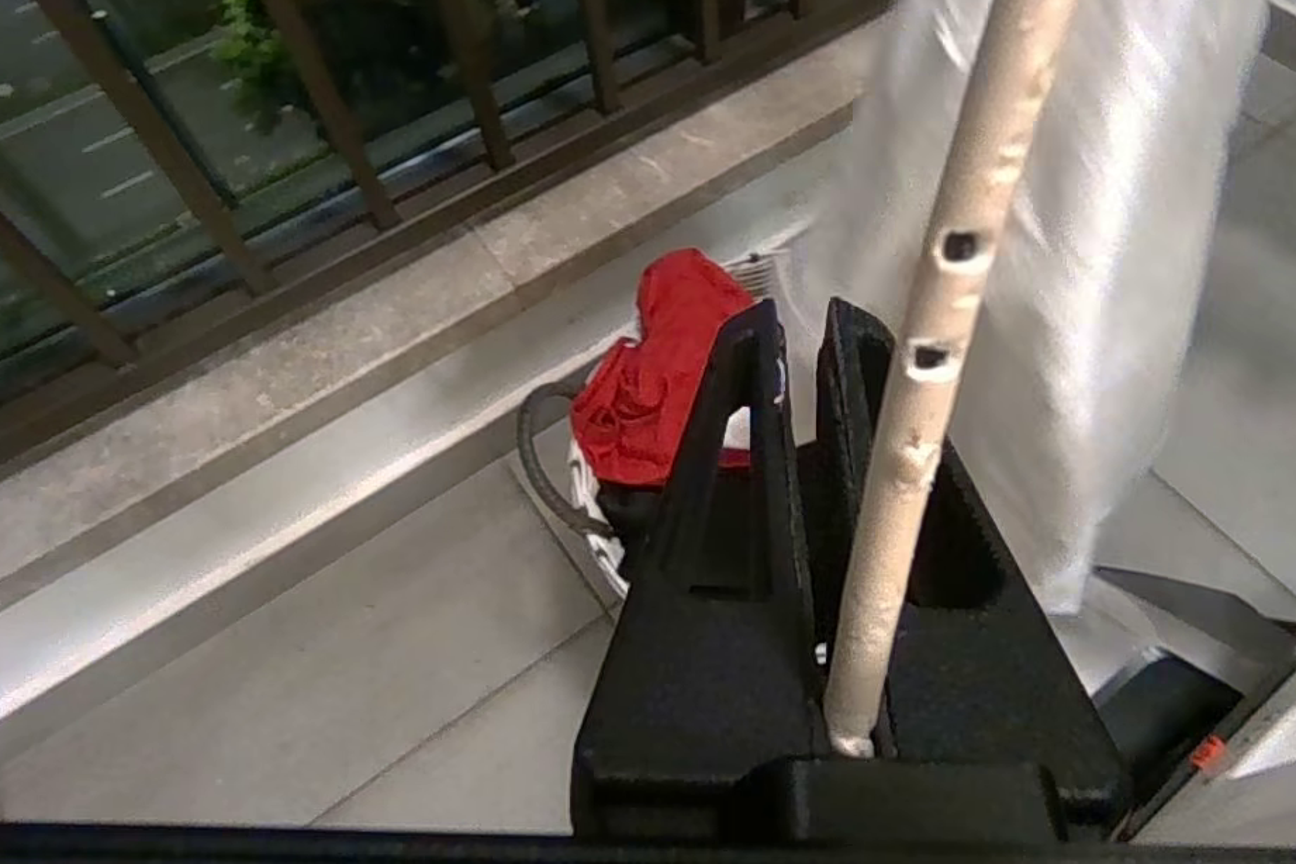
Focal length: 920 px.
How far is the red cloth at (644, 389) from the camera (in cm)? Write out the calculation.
Physical size ≈ 20.3 cm
Edge pixels: (601, 479), (708, 259)
Size in the image = sqrt((708 - 601)^2 + (479 - 259)^2) = 245 px
Distance from the camera = focal length * physical size / size in the image = 920 * 20.3 / 245 = 76.2 cm
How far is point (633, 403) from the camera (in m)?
0.735
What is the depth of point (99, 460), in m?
0.807
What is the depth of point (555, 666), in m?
0.978
